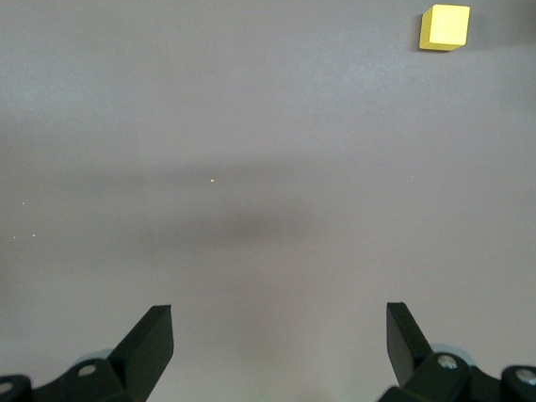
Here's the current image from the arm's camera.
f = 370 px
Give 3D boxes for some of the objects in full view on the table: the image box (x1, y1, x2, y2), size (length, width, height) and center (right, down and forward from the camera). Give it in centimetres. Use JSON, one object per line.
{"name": "yellow cube", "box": [419, 5, 470, 51], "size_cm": [5.6, 5.5, 4.3], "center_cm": [24.0, -23.7, 47.1]}

